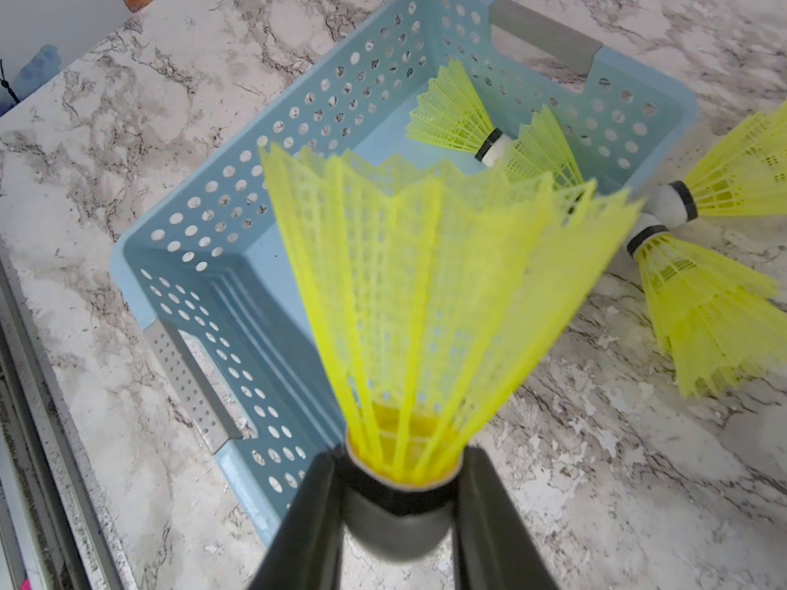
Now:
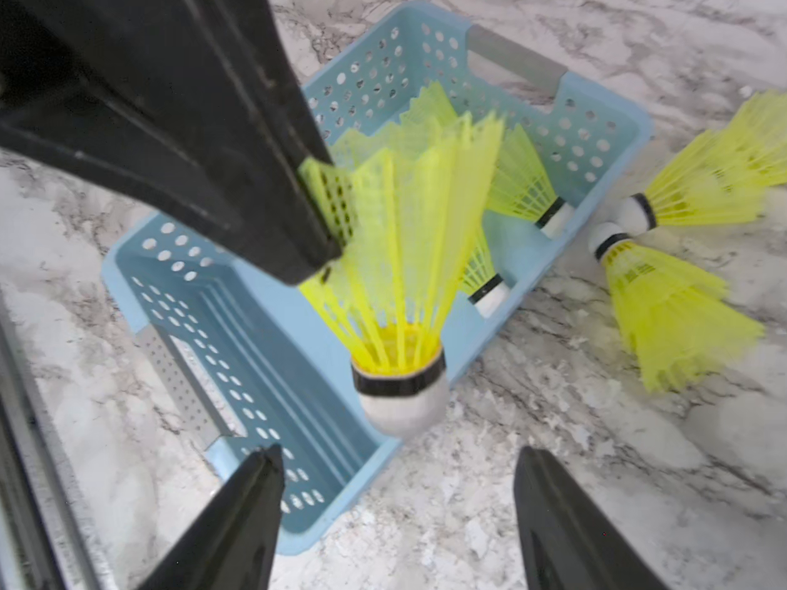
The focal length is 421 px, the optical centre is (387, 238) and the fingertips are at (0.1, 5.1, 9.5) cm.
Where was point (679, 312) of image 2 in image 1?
[722, 315]
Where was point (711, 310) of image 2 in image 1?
[758, 313]
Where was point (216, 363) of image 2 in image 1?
[228, 358]
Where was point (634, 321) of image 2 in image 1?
[671, 322]
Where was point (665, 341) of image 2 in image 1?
[705, 345]
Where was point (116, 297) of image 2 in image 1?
[123, 291]
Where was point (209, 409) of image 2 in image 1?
[218, 410]
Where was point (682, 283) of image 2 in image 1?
[726, 282]
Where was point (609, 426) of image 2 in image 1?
[639, 432]
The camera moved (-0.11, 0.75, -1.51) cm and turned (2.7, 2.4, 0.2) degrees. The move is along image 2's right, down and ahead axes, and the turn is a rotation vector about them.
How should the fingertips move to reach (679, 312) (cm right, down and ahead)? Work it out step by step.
In image 1: (722, 315)
Lens distortion: small
With the camera's turn undone = (722, 315) rotated by (-2.7, -2.4, -0.2) degrees = (697, 332)
Shift in y = 332 - 312 = 20 px
Pixels from centre = 332 - 238 = 94 px
Depth = (focal length * move down - pixels from centre * move ahead) / shift = (421 * 0.75 - 94 * (-1.51)) / 20 = (315.75 - (-141.94)) / 20 = 457.69 / 20 = 22.9 cm
Right of the camera ≈ 15.9 cm
Down from the camera ≈ 3.7 cm
From the fingertips = (right, down, depth) - fingertips = (15.9, 3.7, 22.9) - (0.1, 5.1, 9.5) = (15.8, -1.4, 13.4) cm
Between the fingers? no
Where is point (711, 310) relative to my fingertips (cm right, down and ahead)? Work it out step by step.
In image 1: (758, 313)
Lens distortion: small
With the camera's turn undone = (758, 313) rotated by (-2.7, -2.4, -0.2) degrees = (731, 329)
Shift in x = 731 - 711 = 20 px
Pixels from centre = 731 - 387 = 344 px
Depth = (focal length * move right - pixels from centre * move ahead) / shift = (421 * (-0.11) - 344 * (-1.51)) / 20 = (-46.31 - (-519.44)) / 20 = 473.13 / 20 = 23.7 cm
Right of the camera ≈ 18.3 cm
Down from the camera ≈ 3.8 cm
From the fingertips = (right, down, depth) - fingertips = (18.3, 3.8, 23.7) - (0.1, 5.1, 9.5) = (18.2, -1.3, 14.2) cm
Between the fingers? no
